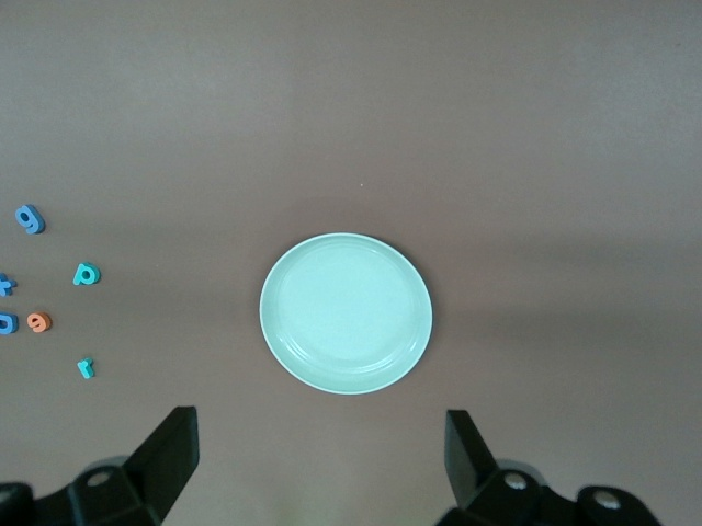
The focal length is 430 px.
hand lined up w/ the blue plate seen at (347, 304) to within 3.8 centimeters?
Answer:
yep
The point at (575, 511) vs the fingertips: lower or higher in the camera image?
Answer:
lower
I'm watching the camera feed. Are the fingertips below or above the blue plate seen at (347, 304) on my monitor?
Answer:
below
